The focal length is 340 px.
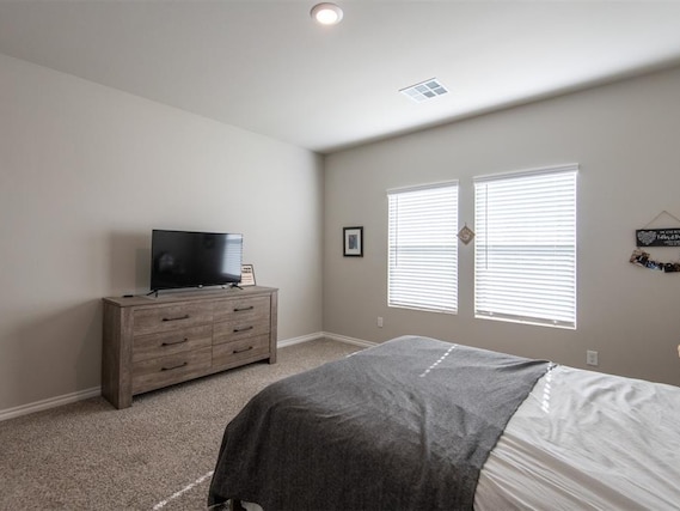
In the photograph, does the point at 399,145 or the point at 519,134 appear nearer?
the point at 519,134

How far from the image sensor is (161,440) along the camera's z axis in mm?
2201

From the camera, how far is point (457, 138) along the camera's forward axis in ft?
12.6

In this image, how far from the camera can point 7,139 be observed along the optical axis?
245cm

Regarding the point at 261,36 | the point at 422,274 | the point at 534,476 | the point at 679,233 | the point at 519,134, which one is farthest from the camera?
the point at 422,274

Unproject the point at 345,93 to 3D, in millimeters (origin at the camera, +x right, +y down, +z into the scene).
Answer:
(47, -1488, 3129)

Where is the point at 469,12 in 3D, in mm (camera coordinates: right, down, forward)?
(783, -1483, 2109)

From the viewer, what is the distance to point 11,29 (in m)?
2.16

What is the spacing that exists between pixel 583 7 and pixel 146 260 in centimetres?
384

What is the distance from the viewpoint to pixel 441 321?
3949 mm

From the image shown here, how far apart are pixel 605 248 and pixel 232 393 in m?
3.49

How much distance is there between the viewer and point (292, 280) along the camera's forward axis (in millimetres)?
4622

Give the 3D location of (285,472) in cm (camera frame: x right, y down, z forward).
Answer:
(-21, 82, 127)

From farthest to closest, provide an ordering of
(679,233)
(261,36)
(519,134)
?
(519,134), (679,233), (261,36)

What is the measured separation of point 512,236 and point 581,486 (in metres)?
2.90

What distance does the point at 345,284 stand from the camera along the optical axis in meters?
4.82

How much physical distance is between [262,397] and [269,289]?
240 cm

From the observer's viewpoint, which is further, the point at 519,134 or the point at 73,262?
the point at 519,134

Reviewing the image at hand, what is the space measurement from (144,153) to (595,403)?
3.78 m

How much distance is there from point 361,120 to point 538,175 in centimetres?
187

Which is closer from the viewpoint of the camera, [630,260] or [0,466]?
[0,466]

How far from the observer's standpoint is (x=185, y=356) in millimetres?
3035

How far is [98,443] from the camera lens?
7.04ft
